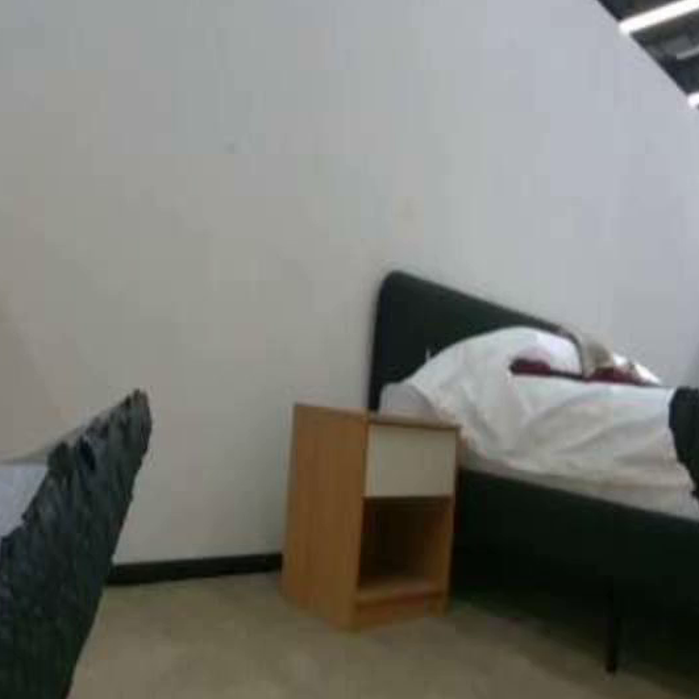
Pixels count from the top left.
<question>Find the true width of the nightstand.
A. 0.23 m
B. 0.49 m</question>
<answer>B.</answer>
